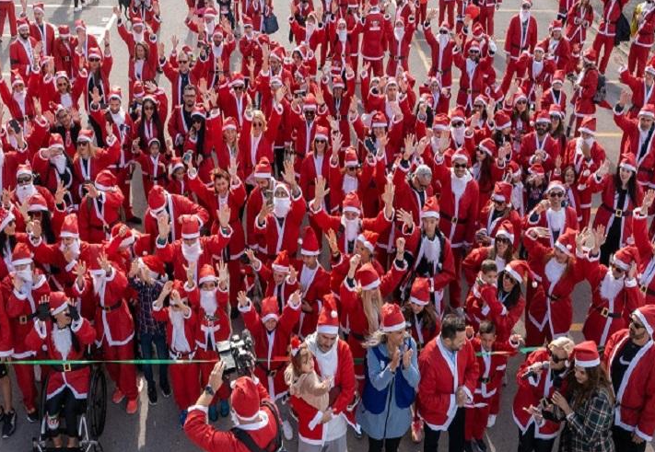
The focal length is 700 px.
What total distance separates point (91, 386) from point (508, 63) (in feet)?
34.0

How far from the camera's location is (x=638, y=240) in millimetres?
7457

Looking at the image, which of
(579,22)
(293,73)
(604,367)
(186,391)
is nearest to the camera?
(604,367)

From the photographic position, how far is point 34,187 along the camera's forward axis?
7.79 metres

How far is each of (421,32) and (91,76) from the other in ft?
32.2

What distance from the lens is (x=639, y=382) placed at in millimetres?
5404

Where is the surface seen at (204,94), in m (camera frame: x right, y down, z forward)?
(-1.74, -1.87, 9.96)

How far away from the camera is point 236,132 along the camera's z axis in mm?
8885

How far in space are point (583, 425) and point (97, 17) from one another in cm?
1678

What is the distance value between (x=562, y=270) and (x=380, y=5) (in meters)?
8.86

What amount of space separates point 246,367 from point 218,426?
2335 millimetres

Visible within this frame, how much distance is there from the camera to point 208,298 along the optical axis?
20.6 ft

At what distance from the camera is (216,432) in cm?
460

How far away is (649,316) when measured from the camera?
529 cm

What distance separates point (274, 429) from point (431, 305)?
7.61 ft

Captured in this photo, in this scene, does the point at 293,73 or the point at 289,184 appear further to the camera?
the point at 293,73

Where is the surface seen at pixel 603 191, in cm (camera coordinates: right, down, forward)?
(327, -41, 832)

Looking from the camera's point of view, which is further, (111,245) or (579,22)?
(579,22)

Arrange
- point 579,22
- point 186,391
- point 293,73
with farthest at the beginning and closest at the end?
point 579,22, point 293,73, point 186,391

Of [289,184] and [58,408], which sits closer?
[58,408]

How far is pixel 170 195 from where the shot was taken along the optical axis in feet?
25.2

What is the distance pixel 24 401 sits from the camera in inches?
266

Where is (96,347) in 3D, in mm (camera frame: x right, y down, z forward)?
(-2144, 1127, 6509)
